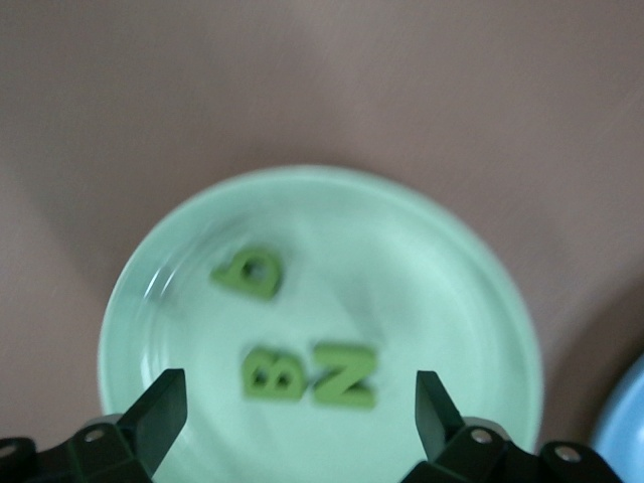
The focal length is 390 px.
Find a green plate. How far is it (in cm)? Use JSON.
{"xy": [385, 277], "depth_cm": 18.1}
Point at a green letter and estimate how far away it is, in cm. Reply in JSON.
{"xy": [349, 362], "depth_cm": 18.1}
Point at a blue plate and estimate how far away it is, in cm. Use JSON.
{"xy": [618, 442], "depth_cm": 17.0}
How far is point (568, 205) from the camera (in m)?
0.17
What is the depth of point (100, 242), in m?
0.20
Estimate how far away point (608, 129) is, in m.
0.17
